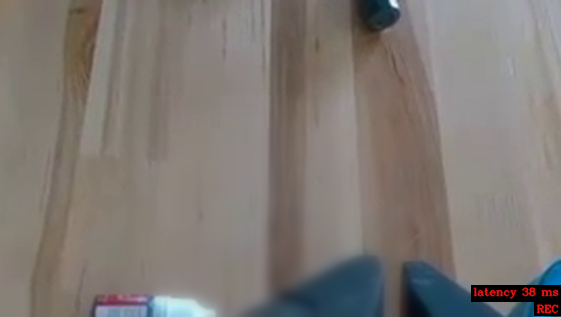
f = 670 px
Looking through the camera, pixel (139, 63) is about 345 millimetres away.
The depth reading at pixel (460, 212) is 325 millimetres.
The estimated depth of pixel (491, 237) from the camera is 321 millimetres.
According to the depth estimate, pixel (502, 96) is 360 millimetres from the camera.
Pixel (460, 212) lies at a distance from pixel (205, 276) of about 127 millimetres.
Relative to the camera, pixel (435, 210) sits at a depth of 325 millimetres.
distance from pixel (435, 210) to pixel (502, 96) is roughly 83 millimetres
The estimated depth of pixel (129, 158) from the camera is 320 millimetres.
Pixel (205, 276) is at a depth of 298 millimetres.
